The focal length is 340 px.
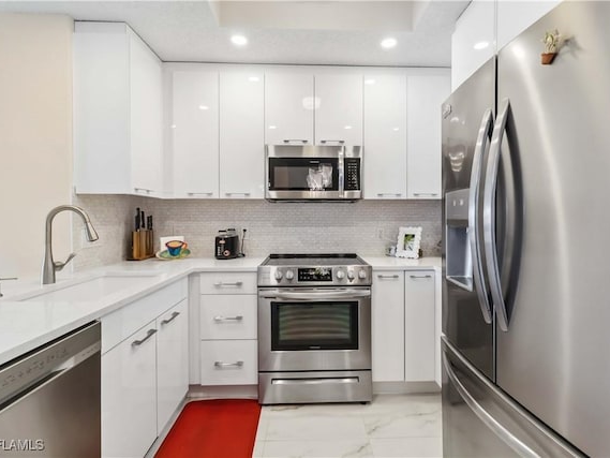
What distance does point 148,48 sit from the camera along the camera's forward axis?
95.9 inches

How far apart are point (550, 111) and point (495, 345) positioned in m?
0.66

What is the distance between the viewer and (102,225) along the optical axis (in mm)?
2401

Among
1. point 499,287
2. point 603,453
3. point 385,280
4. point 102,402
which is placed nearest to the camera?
point 603,453

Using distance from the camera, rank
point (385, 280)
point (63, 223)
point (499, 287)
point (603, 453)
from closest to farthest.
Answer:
point (603, 453), point (499, 287), point (63, 223), point (385, 280)

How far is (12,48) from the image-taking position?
196cm

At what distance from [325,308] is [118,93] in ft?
6.35

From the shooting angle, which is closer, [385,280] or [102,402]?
[102,402]

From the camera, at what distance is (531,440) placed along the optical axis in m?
0.82

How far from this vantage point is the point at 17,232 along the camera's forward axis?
1.94 metres

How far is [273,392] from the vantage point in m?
2.34

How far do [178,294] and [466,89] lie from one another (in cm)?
190

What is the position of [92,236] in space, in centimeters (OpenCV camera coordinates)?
(-102, 4, 166)

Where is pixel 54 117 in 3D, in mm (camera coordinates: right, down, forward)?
(-1467, -653, 2023)

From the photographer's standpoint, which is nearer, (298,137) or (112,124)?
(112,124)

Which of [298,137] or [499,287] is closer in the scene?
[499,287]

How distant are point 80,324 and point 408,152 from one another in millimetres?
2439

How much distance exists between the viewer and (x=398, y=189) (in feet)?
9.00

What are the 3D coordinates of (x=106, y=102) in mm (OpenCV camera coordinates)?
(-1234, -789, 2145)

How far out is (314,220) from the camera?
9.91ft

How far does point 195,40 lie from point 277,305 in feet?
6.23

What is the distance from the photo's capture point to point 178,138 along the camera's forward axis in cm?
270

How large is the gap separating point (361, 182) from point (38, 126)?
82.8 inches
